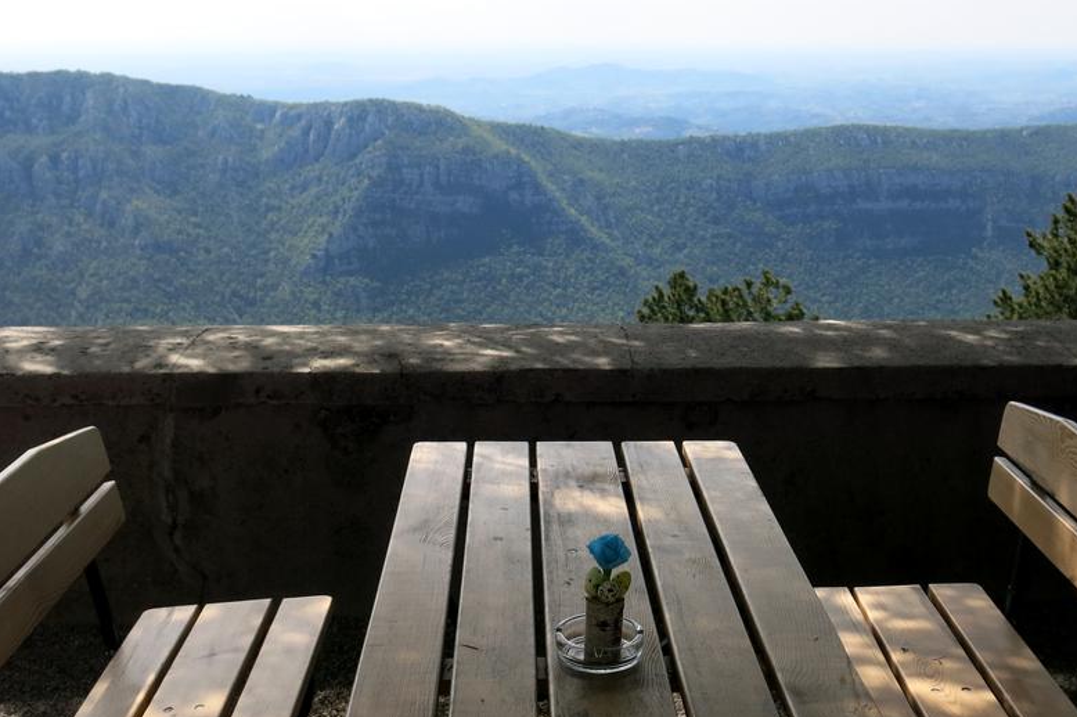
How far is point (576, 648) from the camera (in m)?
1.607
